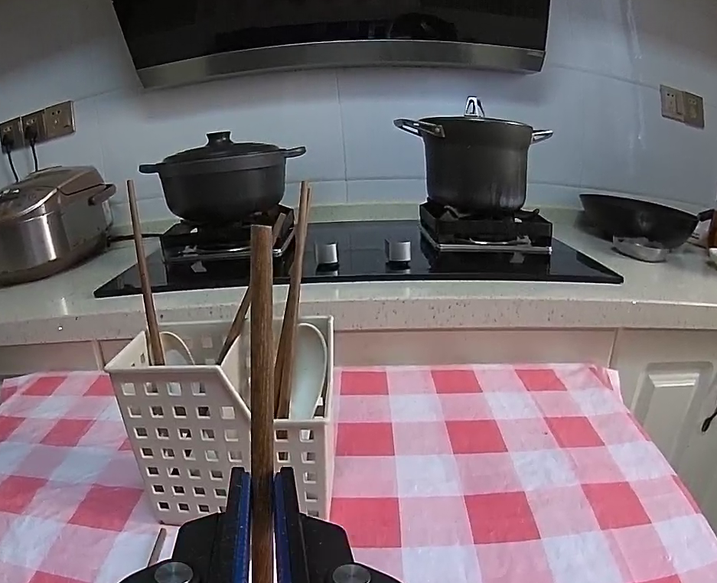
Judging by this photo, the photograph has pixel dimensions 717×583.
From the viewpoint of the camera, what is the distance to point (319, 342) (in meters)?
0.35

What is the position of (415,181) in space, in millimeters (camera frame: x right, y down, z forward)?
(142, -266, 1123)

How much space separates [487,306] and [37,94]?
1227 mm

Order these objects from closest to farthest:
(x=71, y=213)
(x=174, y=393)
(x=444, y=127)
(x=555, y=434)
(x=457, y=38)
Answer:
(x=174, y=393) < (x=555, y=434) < (x=444, y=127) < (x=71, y=213) < (x=457, y=38)

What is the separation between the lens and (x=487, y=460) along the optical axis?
415 mm

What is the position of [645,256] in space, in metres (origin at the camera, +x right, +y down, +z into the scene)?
(0.560, -0.089, 0.795)

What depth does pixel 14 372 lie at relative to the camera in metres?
0.60

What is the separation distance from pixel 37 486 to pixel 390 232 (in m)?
0.74

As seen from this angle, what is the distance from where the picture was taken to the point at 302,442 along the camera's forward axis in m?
0.29

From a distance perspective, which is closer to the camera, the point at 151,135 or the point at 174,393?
the point at 174,393

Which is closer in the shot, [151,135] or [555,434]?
[555,434]

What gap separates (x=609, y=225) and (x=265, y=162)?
73.2 centimetres

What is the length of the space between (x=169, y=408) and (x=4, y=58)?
1315mm

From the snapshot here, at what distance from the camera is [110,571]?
0.27 m

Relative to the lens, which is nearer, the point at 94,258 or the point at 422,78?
the point at 94,258

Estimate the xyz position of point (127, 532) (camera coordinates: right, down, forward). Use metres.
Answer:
(-0.182, 0.193, 0.311)

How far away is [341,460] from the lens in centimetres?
41.7

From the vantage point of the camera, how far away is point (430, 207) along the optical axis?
2.888 feet

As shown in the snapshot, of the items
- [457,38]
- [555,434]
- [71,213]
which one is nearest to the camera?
[555,434]

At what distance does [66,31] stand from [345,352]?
1.13 meters

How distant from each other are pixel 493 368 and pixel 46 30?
1328 millimetres

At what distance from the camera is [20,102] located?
3.263 feet

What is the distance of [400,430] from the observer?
0.47m
